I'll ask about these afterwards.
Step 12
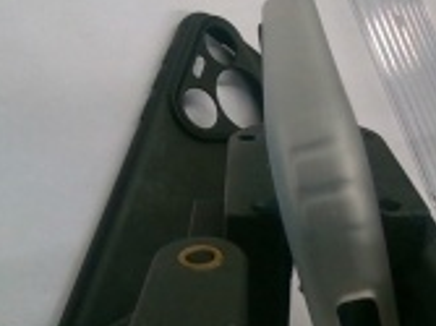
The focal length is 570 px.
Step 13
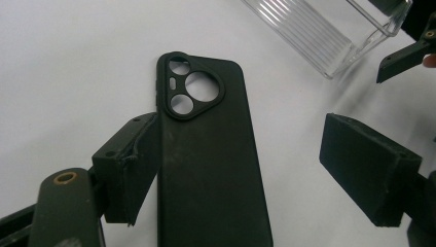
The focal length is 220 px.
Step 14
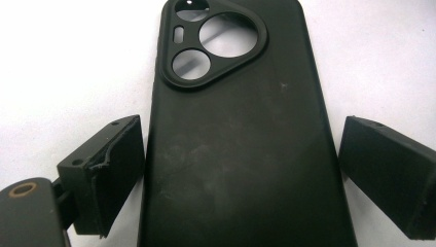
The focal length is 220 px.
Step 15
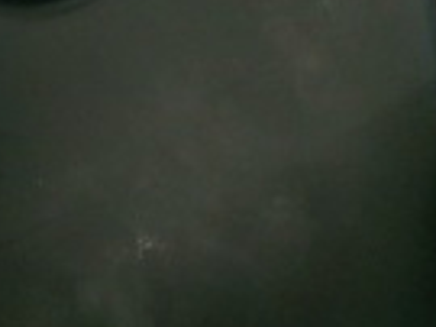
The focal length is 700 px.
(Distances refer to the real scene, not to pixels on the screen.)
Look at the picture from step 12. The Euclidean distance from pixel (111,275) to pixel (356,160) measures 5 inches.
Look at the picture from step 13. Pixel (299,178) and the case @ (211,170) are 3 inches apart.
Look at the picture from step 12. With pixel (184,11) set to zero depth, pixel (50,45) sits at -2 inches.
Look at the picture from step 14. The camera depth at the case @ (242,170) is 3 inches.
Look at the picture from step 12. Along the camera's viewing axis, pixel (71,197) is 8 inches out.
